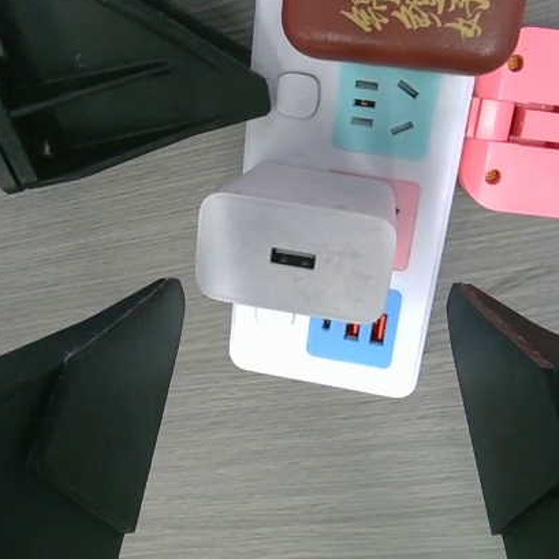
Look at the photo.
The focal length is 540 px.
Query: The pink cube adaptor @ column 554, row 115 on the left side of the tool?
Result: no
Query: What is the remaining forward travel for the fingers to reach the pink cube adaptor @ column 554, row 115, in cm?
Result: 6.7 centimeters
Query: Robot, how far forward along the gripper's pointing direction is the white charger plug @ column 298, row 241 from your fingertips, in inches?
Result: 0.3 inches
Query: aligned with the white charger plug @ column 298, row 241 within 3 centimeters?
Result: yes
